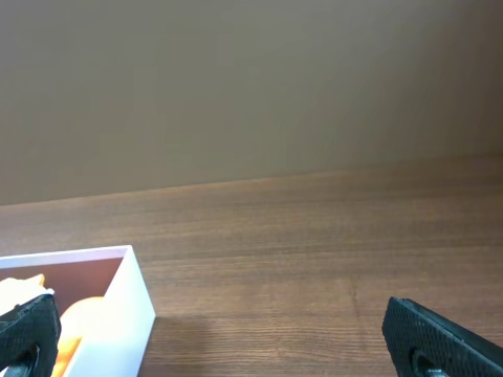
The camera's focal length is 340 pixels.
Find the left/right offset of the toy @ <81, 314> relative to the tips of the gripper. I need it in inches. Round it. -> left 5 in
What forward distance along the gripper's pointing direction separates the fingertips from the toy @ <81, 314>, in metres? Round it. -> ~0.15 m
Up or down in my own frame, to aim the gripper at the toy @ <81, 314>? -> down
